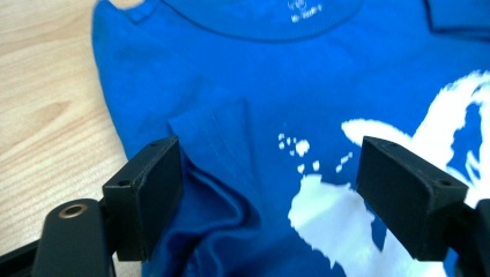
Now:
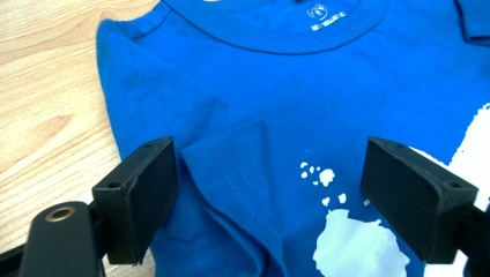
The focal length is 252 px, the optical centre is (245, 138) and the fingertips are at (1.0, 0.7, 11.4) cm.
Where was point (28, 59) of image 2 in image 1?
[26, 50]
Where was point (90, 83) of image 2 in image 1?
[87, 73]
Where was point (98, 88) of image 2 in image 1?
[95, 76]
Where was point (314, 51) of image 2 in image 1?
[293, 38]
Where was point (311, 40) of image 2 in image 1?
[291, 29]
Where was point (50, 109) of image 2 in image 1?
[48, 96]
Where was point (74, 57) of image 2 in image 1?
[71, 48]
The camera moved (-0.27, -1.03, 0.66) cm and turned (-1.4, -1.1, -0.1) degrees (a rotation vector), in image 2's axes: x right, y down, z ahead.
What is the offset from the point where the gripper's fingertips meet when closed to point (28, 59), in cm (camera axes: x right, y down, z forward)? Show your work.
Same point in image 1: (26, 50)
Lens distortion: small
With the camera's turn undone = (26, 50) rotated by (1.4, 1.1, 0.1) degrees = (33, 44)
Disparity in y = 44 - 59 = -15 px
Pixels from centre = 44 - 138 = -94 px
Depth = (focal length × move down - pixels from centre × move ahead) / disparity = (252 × (-1.03) - (-94) × 0.66) / (-15) = (-259.56 - (-62.04)) / (-15) = -197.52 / (-15) = 13.2 cm
Right of the camera = (x - centre x) × depth / focal length = (28 - 245) × 13.2 / 252 = -11.4 cm
Down from the camera = (y - centre y) × depth / focal length = (59 - 138) × 13.2 / 252 = -4.1 cm
From the fingertips = (right, down, depth) - fingertips = (-11.4, -4.1, 13.2) - (1.0, 0.7, 11.4) = (-12.4, -4.8, 1.8) cm
Between the fingers? no
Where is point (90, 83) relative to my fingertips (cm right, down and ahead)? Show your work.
Same point in image 1: (87, 73)
Lens distortion: small
With the camera's turn undone = (87, 73) rotated by (1.4, 1.1, 0.1) degrees = (93, 67)
Disparity in y = 67 - 83 = -16 px
Pixels from centre = 67 - 138 = -71 px
Depth = (focal length × move down - pixels from centre × move ahead) / disparity = (252 × (-1.03) - (-71) × 0.66) / (-16) = (-259.56 - (-46.86)) / (-16) = -212.7 / (-16) = 13.3 cm
Right of the camera = (x - centre x) × depth / focal length = (90 - 245) × 13.3 / 252 = -8.2 cm
Down from the camera = (y - centre y) × depth / focal length = (83 - 138) × 13.3 / 252 = -2.9 cm
From the fingertips = (right, down, depth) - fingertips = (-8.2, -2.9, 13.3) - (1.0, 0.7, 11.4) = (-9.2, -3.6, 1.9) cm
Between the fingers? no
